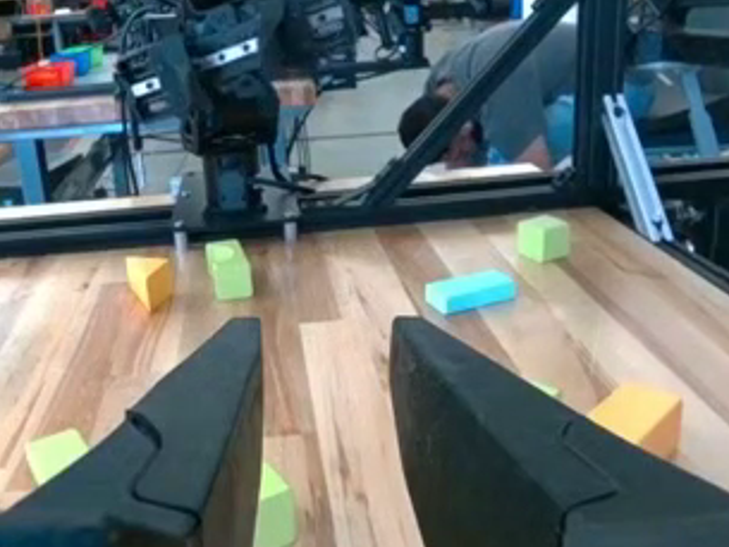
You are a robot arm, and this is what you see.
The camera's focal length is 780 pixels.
What's the z-distance of the point at (582, 254) from the camera in inches?

The depth is 27.5 inches.

How far from the camera would you say the point at (268, 526) is in inches?

Roughly 14.0 inches.

Say how far the point at (412, 15) is from the point at (268, 526). [inches]

That's roughly 58.5 inches.

Say which is more distant from the camera: the point at (636, 328) or the point at (204, 471).

It would be the point at (636, 328).

depth check: the point at (25, 1) vs the point at (412, 15), which is farther

The point at (25, 1) is more distant.

How far do you reckon the point at (204, 471) is from the point at (636, 328) in inches?

It comes to 21.2 inches.

More than 67 inches between the camera and the point at (622, 249)? True or false?

False.

